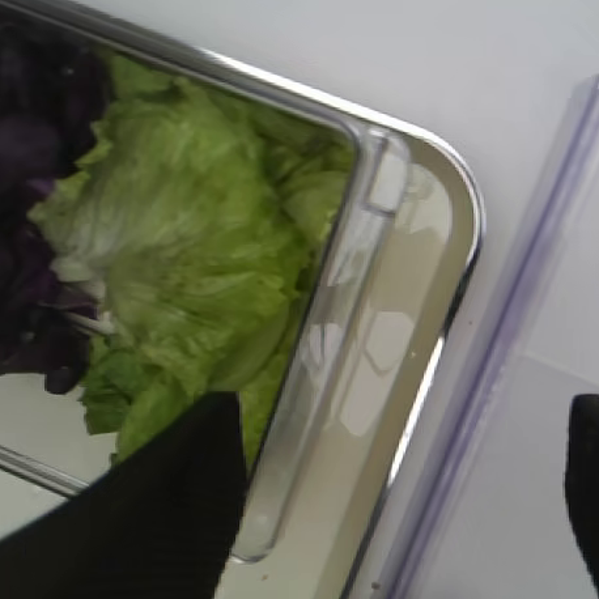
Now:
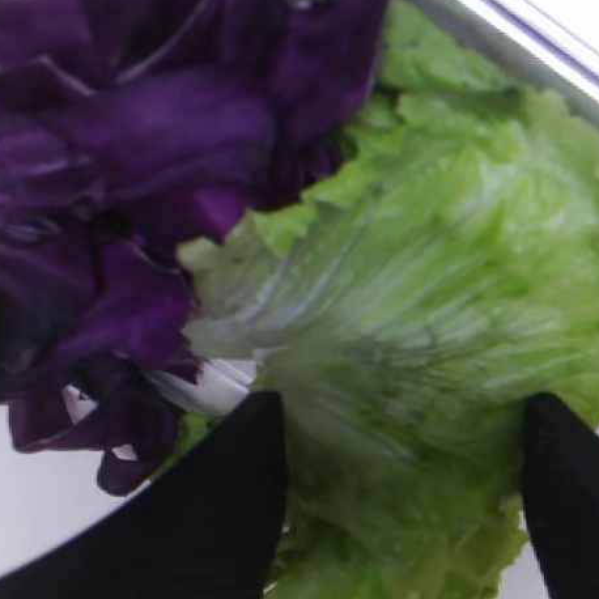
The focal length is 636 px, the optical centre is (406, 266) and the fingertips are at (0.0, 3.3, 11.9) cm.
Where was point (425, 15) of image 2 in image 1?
[130, 59]
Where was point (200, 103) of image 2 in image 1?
[18, 134]
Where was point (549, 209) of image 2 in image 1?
[214, 142]
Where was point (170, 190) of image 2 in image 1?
[15, 184]
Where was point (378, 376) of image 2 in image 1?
[155, 267]
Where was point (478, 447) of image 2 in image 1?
[221, 297]
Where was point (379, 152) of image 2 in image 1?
[115, 133]
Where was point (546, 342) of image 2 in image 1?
[239, 222]
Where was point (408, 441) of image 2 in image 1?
[184, 306]
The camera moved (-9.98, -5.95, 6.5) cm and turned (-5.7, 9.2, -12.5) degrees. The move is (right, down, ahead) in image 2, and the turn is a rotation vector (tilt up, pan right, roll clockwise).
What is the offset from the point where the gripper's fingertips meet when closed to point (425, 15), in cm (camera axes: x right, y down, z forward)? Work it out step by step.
In image 1: (130, 59)
Lens distortion: small
Corrected for the turn = (130, 59) rotated by (5.7, -9.2, 12.5) degrees = (51, -110)
Disparity in x = 51 - 425 = -374 px
Pixels from centre = 51 - 406 = -355 px
Depth = (focal length * move right - pixels from centre * move ahead) / disparity = (636 * (-9.98) - (-355) * 6.5) / (-374) = (-6347.28 - (-2307.5)) / (-374) = -4039.78 / (-374) = 10.8 cm
Right of the camera = (x - centre x) * depth / focal length = (425 - 406) * 10.8 / 636 = 0.3 cm
Down from the camera = (y - centre y) * depth / focal length = (15 - 266) * 10.8 / 636 = -4.3 cm
Offset = (right, down, depth) - fingertips = (0.3, -4.3, 10.8) - (0.0, 3.3, 11.9) = (0.3, -7.6, -1.1) cm
If I closed now, would that point be between the fingertips? no
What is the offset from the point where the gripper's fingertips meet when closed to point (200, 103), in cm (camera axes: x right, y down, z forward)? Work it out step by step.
In image 1: (18, 134)
Lens distortion: small
Corrected for the turn = (18, 134) rotated by (5.7, -9.2, 12.5) degrees = (-102, -61)
Disparity in x = -102 - 200 = -302 px
Pixels from centre = -102 - 406 = -508 px
Depth = (focal length * move right - pixels from centre * move ahead) / disparity = (636 * (-9.98) - (-508) * 6.5) / (-302) = (-6347.28 - (-3302)) / (-302) = -3045.28 / (-302) = 10.1 cm
Right of the camera = (x - centre x) * depth / focal length = (200 - 406) * 10.1 / 636 = -3.3 cm
Down from the camera = (y - centre y) * depth / focal length = (103 - 266) * 10.1 / 636 = -2.6 cm
Offset = (right, down, depth) - fingertips = (-3.3, -2.6, 10.1) - (0.0, 3.3, 11.9) = (-3.3, -5.9, -1.8) cm
If I closed now, would that point be between the fingertips? no
